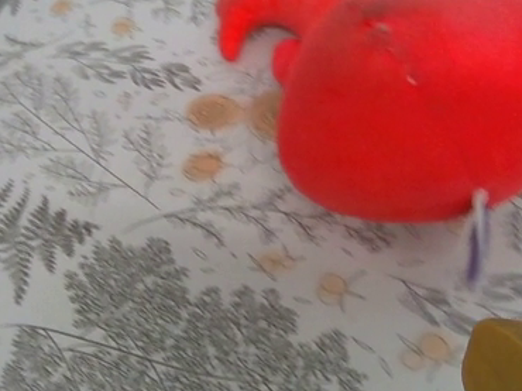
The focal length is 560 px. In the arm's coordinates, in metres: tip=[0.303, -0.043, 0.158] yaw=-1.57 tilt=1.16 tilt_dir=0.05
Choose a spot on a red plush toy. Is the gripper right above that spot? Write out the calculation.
Red plush toy: at (429, 95)
Going straight down, the gripper lands: below the image
Gap right in the image: about 0.080 m
Gap up in the image: about 0.108 m
Image right, in the arm's axes = (cos(yaw), sin(yaw)) = (cos(-1.57), sin(-1.57)) = (0.001, -1.000)
Image up, in the arm's axes = (-sin(yaw), cos(yaw)) = (1.000, 0.001)
Move = gap right * image right + gap up * image up = 0.080 * (0.001, -1.000) + 0.108 * (1.000, 0.001) = (0.108, -0.080) m
Target = tip + move = (0.303, -0.043) + (0.108, -0.080) = (0.411, -0.123) m
Distance to move = sqrt(0.108^2 + (-0.080)^2) = 0.134 m
Lined up (within 0.02 m)? 0.134 >= 0.02, so no
